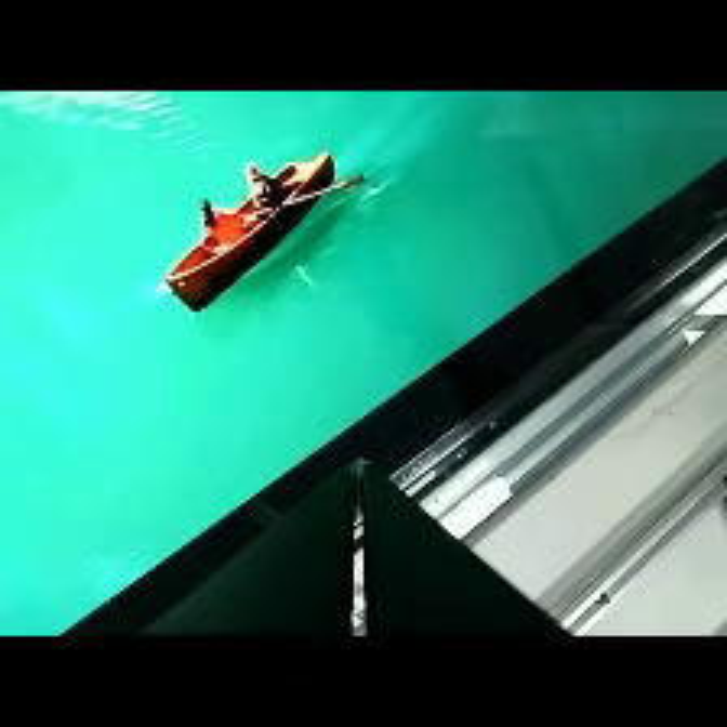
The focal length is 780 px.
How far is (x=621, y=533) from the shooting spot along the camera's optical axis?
0.547 metres

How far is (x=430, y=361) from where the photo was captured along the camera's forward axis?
478 millimetres

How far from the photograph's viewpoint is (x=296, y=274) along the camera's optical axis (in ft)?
1.424

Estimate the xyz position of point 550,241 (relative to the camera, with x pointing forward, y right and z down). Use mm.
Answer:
(513, 139, -89)

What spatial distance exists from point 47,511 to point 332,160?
24.2 centimetres

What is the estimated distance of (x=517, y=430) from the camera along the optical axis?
0.530m

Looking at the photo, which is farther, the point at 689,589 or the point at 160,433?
the point at 689,589

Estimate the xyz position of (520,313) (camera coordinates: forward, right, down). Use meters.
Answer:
(0.514, 0.120, -0.042)

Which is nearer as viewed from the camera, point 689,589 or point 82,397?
point 82,397

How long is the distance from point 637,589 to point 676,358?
0.170m

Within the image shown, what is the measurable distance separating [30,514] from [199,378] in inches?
4.24

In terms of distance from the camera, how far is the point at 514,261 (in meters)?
0.501

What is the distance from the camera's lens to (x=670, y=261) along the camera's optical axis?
1.890 feet

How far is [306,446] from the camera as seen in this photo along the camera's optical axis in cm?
44.4

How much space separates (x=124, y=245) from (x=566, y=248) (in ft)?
0.952

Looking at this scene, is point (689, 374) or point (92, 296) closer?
point (92, 296)

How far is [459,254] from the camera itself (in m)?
0.480

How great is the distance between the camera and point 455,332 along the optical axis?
0.485 metres

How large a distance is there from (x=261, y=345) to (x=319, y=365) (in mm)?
37

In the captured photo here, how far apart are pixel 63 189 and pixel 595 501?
15.45 inches

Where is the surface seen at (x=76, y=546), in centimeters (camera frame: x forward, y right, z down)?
(39.7, -13.4, 8.7)
